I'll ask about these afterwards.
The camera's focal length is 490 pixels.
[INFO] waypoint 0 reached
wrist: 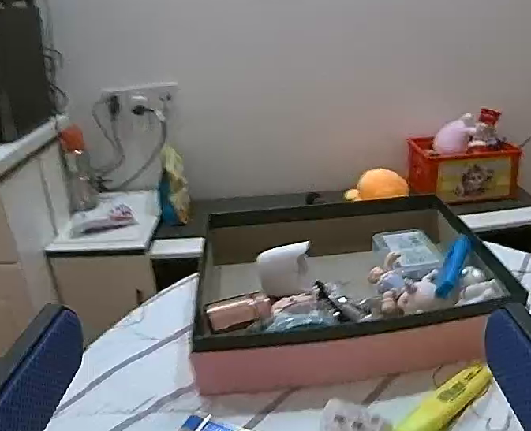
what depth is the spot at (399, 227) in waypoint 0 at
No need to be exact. 23 inches
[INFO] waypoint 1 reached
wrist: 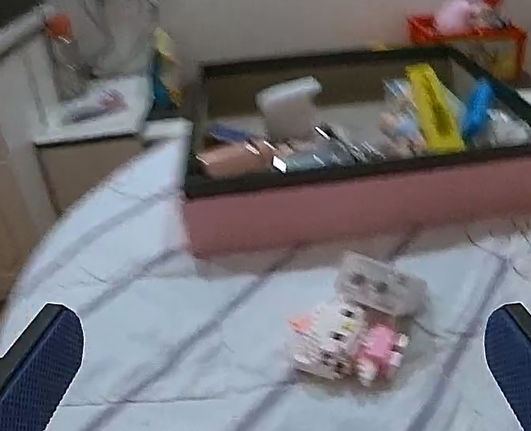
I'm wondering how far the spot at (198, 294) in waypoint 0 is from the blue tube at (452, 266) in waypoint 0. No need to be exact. 9 inches
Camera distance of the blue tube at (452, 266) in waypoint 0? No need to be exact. 16 inches
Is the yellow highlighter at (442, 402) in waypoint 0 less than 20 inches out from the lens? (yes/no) yes
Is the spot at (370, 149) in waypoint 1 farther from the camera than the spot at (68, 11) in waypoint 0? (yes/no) no
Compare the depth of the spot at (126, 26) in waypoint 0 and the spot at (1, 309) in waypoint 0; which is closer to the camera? the spot at (1, 309) in waypoint 0
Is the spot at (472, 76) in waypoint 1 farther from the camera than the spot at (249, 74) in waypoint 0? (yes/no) no
